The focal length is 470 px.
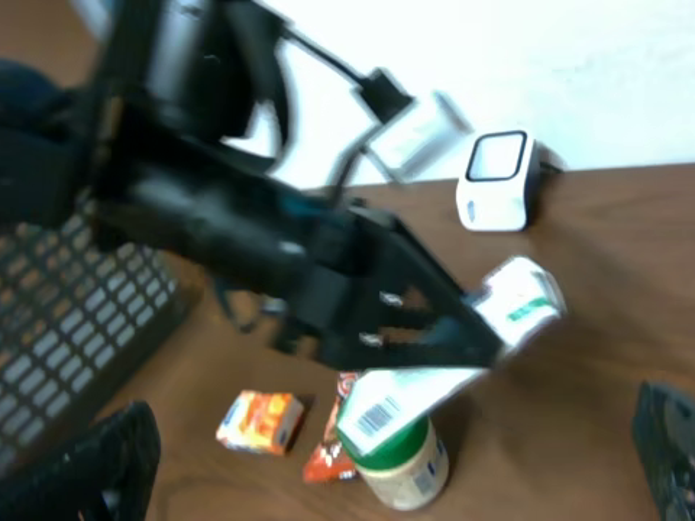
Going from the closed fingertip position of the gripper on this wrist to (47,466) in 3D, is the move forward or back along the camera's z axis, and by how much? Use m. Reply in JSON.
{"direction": "back", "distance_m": 0.024}

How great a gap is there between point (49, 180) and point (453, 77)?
0.567m

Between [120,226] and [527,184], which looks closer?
[120,226]

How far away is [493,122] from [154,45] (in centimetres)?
54.3

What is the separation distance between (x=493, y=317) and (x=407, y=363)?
0.045 metres

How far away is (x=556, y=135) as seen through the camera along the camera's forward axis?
609mm

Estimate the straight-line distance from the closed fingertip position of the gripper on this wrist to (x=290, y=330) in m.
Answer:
0.111

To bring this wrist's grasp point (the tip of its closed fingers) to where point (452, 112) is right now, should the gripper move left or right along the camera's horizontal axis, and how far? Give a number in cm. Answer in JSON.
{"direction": "right", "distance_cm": 3.8}

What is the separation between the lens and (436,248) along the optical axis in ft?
2.001

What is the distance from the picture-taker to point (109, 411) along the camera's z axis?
62.2 centimetres

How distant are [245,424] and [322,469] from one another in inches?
4.43

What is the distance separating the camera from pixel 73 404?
23.61 inches

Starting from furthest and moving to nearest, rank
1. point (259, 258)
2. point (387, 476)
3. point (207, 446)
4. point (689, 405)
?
point (207, 446) > point (387, 476) > point (259, 258) > point (689, 405)

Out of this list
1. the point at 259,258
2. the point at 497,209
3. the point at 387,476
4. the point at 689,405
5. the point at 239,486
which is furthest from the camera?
the point at 497,209

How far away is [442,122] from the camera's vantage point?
0.200 metres

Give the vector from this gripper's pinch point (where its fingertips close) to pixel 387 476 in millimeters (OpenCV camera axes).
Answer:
(21, 118, 234)

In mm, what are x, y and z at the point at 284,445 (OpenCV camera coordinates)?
(-58, 174, 449)

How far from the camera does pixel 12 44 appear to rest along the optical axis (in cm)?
84.0

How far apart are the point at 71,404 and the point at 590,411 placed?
58.2cm

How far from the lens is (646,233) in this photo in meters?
0.476

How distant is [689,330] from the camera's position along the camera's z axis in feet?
1.211

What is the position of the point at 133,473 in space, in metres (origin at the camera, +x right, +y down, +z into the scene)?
(-0.039, 0.039, 0.089)

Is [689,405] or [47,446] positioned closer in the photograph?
[689,405]

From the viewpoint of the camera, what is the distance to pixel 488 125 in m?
0.658

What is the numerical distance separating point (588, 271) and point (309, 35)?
1.808 ft

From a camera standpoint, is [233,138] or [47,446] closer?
[233,138]

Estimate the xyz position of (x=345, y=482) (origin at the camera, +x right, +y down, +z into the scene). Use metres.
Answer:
(-0.001, 0.189, 0.401)
